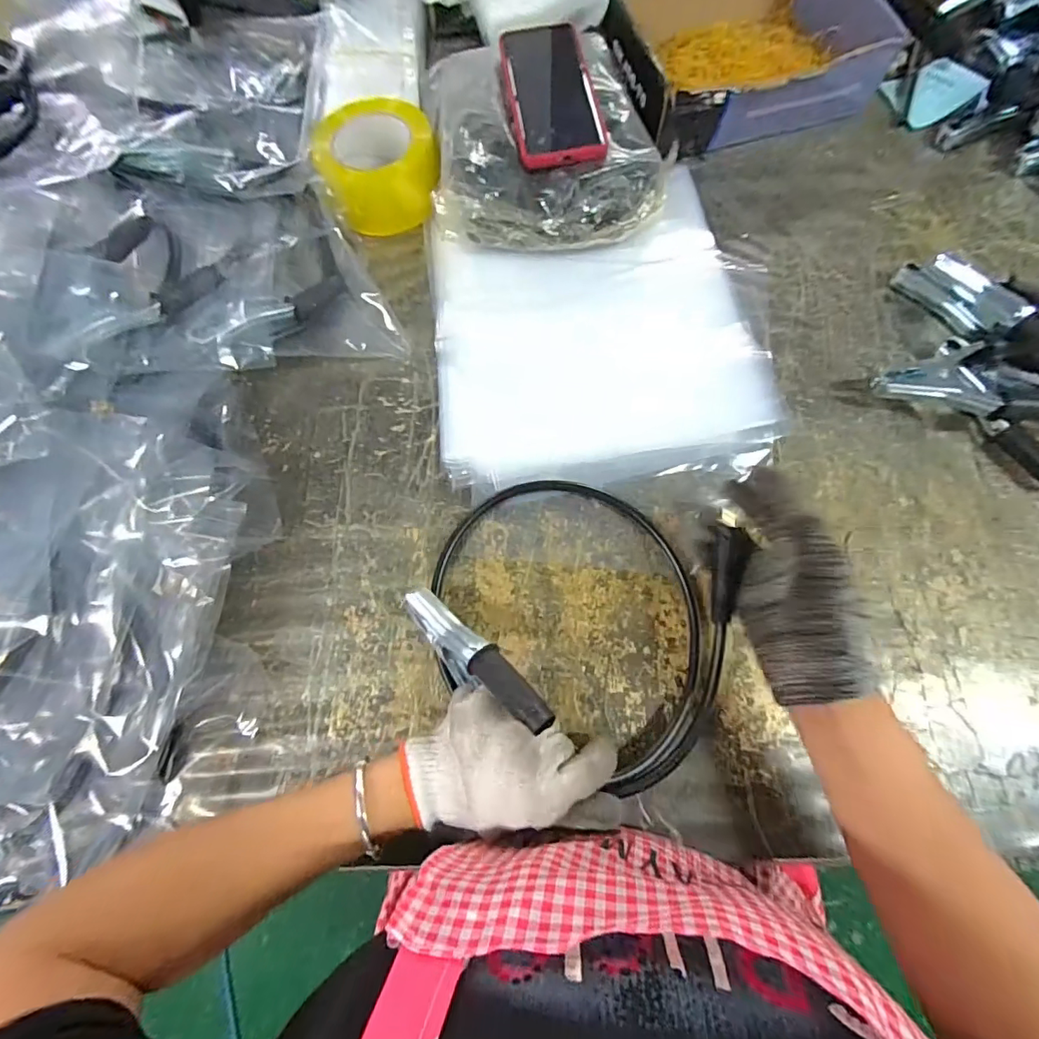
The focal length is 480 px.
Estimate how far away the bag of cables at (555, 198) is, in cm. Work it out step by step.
Edge pixels: (440, 164), (668, 164)
Physical span ≈ 22.8 cm
Span in the image = 668 − 440 = 228 px
Distance = focal length × physical span / span in the image = 480 × 22.8 / 228 = 48.0 cm
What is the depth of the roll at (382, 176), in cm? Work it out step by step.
Edge pixels: (375, 97), (374, 238)
Physical span ≈ 14.4 cm
Span in the image = √((375 − 374)² + (238 − 97)²) = 141 px
Distance = focal length × physical span / span in the image = 480 × 14.4 / 141 = 49.0 cm
